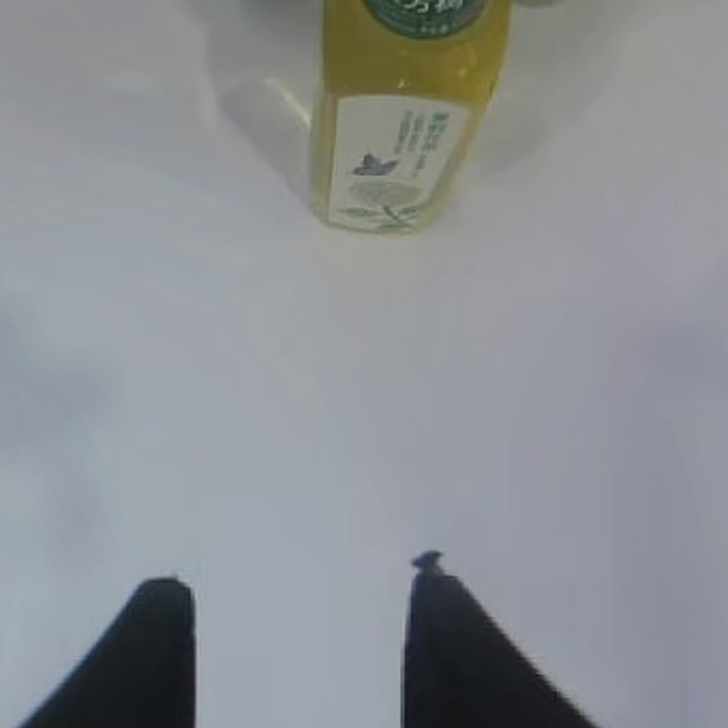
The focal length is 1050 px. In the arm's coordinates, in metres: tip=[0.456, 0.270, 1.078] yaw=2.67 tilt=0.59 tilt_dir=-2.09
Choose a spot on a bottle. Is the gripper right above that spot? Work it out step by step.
Bottle: pixel (418, 5)
Going straight down, the gripper lands at: (265, 626)
Offset right in the image ≈ 0.042 m
Offset up in the image ≈ 0.178 m
Image right, in the arm's axes = (cos(yaw), sin(yaw)) = (cos(2.67), sin(2.67)) = (-0.891, 0.454)
Image up, in the arm's axes = (-sin(yaw), cos(yaw)) = (-0.454, -0.891)
Move = offset right * image right + offset up * image up = 0.042 * (-0.891, 0.454) + 0.178 * (-0.454, -0.891) = (-0.118, -0.140) m
Target = tip + move = (0.456, 0.270) + (-0.118, -0.140) = (0.338, 0.130) m
Length of the move = sqrt((-0.118)^2 + (-0.140)^2) = 0.183 m
Lined up (within 0.02 m)? 0.183 >= 0.02, so no
